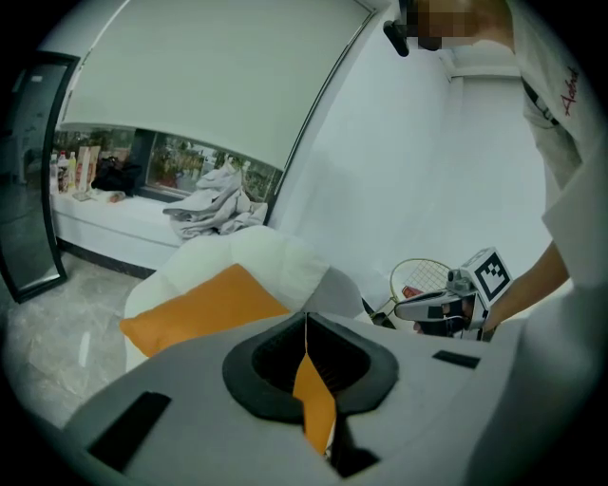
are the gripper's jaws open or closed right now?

the jaws look closed, with their tips meeting and just a narrow gap between them.

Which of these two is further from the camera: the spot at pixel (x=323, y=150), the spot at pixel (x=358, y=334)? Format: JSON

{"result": "spot at pixel (x=323, y=150)"}

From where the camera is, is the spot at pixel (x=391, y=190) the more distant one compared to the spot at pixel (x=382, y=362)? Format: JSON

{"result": true}

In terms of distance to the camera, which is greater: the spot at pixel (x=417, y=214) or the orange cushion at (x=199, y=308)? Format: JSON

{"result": "spot at pixel (x=417, y=214)"}

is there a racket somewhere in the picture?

yes, there's one on the right

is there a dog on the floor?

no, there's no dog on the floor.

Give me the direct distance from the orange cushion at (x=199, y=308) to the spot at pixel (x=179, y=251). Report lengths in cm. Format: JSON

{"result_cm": 24.0}

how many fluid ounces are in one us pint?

there are 16 us fluid ounces in one us pint.

